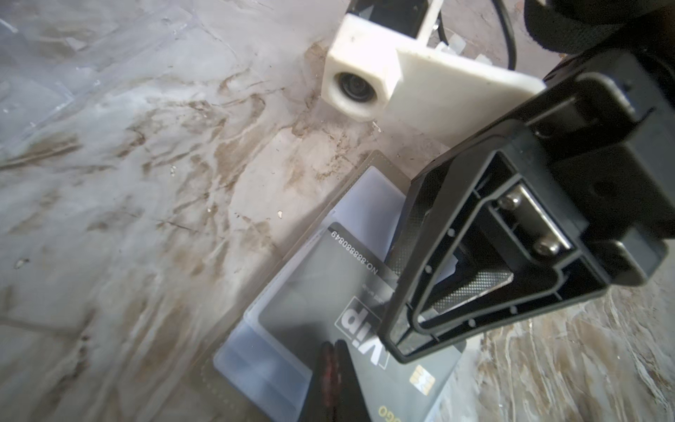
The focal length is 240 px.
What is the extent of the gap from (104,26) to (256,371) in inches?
7.82

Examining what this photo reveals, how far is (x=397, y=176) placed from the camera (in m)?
0.171

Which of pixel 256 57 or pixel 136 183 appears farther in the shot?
pixel 256 57

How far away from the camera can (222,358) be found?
9.4 cm

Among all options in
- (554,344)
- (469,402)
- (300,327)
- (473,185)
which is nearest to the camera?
(473,185)

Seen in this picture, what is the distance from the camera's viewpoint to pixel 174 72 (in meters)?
0.144

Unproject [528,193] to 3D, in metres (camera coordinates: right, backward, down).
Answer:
(0.063, -0.077, -0.008)

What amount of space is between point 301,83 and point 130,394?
7.38 inches

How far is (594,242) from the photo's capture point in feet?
0.247

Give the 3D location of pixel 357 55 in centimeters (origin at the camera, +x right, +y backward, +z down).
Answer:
(0.9, -9.4, -6.1)

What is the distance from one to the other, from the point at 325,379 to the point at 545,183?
9.3 cm

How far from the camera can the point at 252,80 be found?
163mm

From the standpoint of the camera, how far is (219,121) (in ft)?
0.468

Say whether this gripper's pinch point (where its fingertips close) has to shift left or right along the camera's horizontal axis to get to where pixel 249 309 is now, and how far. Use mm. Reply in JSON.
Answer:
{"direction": "left", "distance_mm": 37}

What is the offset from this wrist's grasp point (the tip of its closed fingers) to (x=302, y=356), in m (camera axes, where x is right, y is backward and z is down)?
(-0.013, -0.006, 0.004)

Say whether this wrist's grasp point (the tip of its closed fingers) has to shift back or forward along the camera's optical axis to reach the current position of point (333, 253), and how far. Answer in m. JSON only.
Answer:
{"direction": "forward", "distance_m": 0.026}

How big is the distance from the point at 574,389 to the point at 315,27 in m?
0.324

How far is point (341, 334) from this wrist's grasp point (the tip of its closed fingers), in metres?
0.014

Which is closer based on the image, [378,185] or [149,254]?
[149,254]

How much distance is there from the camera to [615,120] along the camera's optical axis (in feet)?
0.224

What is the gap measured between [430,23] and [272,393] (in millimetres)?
157

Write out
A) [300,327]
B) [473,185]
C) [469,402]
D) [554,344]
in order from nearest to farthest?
[473,185], [300,327], [469,402], [554,344]

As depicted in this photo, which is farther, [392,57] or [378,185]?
[378,185]

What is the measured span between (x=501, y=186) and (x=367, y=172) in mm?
88

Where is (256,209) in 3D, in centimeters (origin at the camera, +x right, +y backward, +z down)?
(-4.2, -13.0, -0.5)

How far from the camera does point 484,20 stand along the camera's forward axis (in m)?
0.363

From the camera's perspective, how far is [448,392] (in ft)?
0.421
